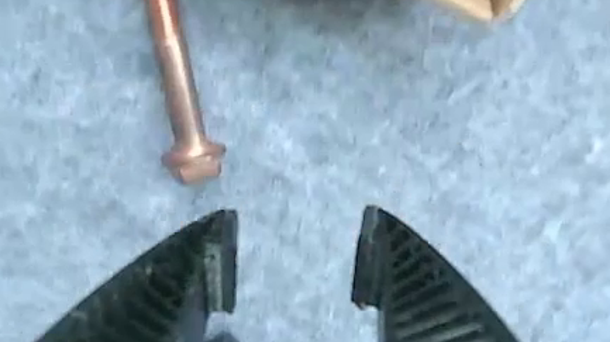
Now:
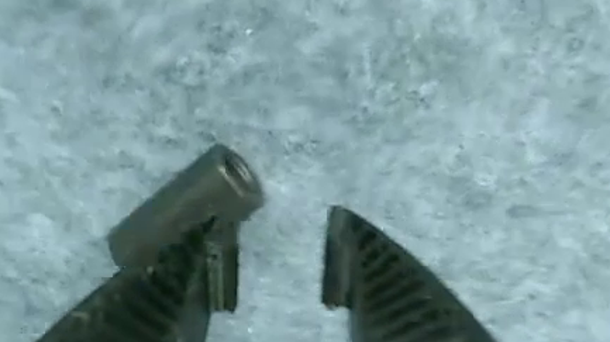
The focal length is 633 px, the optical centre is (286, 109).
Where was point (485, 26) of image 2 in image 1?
hidden
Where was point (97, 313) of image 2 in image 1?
on the gripper
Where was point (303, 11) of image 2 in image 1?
[298, 276]
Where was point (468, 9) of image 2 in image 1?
hidden
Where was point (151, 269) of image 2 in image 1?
on the gripper
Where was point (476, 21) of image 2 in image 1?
hidden
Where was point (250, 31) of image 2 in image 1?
[261, 278]
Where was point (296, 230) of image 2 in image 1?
out of view
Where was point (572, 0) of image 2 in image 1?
hidden
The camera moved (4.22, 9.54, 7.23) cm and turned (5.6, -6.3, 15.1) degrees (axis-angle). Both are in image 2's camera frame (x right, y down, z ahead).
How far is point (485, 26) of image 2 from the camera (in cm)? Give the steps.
Same point in image 1: hidden, so can't triangulate
Depth ≈ 14.1 cm
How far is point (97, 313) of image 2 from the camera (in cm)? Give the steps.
Same point in image 1: it moves with the camera, so can't triangulate
Depth ≈ 9.0 cm
